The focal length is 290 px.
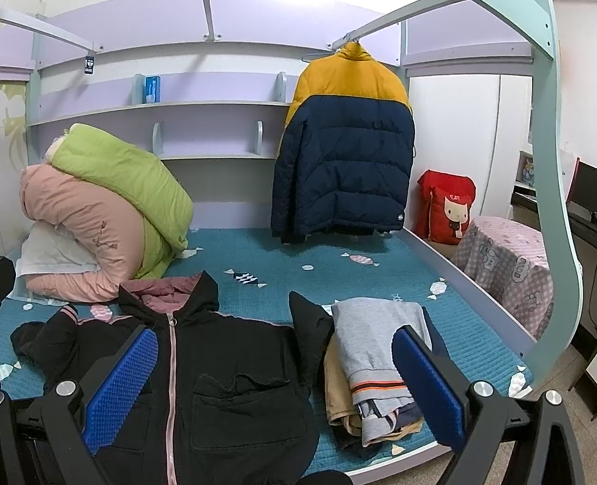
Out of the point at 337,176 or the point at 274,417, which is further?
the point at 337,176

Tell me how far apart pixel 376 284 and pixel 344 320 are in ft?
1.744

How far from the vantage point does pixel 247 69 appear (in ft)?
3.908

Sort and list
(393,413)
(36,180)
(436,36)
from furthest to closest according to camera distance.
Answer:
(436,36) > (36,180) > (393,413)

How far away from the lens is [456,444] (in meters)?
0.059

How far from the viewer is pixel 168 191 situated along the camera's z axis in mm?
1021

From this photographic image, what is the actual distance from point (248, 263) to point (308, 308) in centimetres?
54.7

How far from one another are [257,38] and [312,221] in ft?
2.983

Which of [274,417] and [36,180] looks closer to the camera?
[274,417]

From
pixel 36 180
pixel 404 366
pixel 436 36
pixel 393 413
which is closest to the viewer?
pixel 404 366

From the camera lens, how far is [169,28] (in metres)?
0.978

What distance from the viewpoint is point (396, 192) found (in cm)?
118.7

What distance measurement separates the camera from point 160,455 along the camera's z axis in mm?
379

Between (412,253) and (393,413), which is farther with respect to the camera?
(412,253)

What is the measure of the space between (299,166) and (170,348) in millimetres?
781

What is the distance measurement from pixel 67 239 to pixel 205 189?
748mm

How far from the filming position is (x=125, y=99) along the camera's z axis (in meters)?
1.073

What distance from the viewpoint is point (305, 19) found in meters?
1.111

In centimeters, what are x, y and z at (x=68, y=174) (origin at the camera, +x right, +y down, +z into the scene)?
(-77.4, -24.0, 73.9)

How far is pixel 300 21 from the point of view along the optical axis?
3.650ft

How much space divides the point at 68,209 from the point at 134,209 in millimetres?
238

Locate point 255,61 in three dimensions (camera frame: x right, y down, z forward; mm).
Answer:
(-188, -866, 1185)

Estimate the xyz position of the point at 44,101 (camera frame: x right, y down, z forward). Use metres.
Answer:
(-1.296, -0.758, 0.937)
